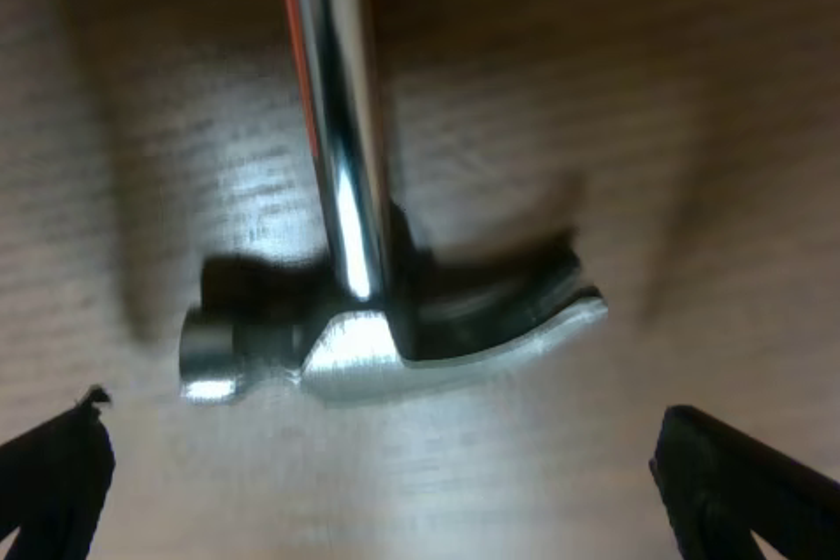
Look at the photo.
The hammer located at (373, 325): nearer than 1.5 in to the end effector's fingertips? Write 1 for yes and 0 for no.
1

